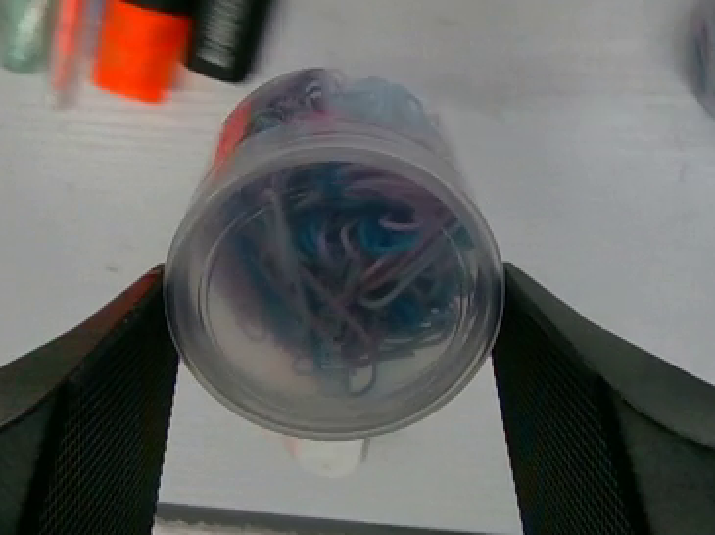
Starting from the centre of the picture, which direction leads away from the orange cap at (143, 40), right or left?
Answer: right
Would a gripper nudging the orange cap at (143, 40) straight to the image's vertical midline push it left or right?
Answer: right
